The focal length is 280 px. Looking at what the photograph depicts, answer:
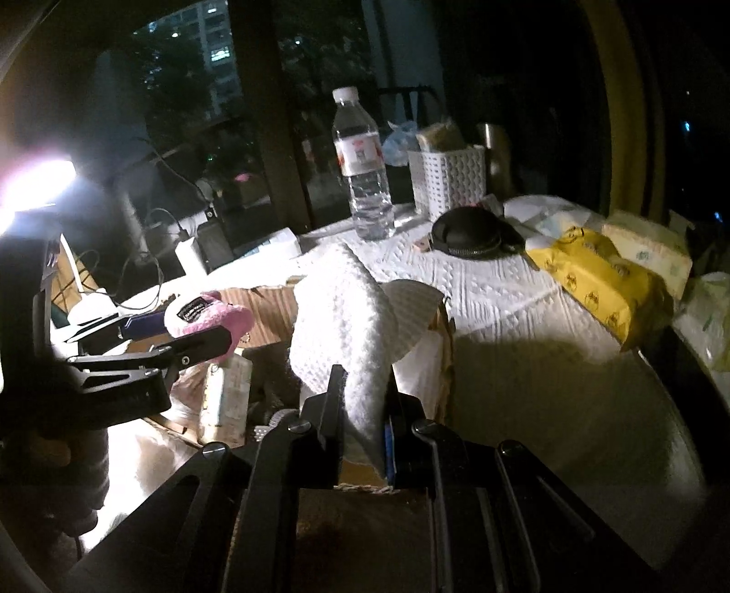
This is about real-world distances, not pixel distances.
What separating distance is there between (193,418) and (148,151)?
0.489 meters

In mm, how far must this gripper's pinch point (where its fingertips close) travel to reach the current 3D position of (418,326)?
35

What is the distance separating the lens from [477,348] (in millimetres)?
213

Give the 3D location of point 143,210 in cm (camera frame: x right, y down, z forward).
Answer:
(-42.1, -16.7, 40.1)

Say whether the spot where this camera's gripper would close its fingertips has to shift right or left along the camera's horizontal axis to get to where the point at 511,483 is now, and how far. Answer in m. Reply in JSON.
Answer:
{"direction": "right", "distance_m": 0.037}

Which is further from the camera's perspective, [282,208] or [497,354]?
[282,208]

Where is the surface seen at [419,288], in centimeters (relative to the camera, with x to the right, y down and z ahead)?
(3.2, -0.5, 15.2)

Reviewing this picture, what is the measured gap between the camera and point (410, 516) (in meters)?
0.122

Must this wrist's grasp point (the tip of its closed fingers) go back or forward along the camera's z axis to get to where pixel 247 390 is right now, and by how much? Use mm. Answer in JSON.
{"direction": "forward", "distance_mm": 43}

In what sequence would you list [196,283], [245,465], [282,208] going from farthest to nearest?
[282,208], [196,283], [245,465]

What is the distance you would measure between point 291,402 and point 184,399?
9.2 cm

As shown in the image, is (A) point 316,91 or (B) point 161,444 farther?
(A) point 316,91

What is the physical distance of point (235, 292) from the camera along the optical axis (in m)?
0.222

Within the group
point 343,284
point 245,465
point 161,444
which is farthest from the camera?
point 161,444

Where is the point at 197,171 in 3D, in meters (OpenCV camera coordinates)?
(-0.303, -0.232, 0.416)

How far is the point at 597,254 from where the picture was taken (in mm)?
192

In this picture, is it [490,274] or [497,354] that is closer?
[497,354]

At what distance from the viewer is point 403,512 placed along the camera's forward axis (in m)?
0.125

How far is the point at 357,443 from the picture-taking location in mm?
86

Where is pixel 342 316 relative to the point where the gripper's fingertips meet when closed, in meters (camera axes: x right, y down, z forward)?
(-0.010, -0.028, 0.003)

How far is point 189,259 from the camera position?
0.339m

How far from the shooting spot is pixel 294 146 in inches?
17.19

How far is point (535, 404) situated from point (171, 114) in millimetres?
651

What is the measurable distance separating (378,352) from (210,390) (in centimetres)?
12.8

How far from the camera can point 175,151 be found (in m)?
0.381

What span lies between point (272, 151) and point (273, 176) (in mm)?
46

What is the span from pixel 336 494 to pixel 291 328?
0.441 feet
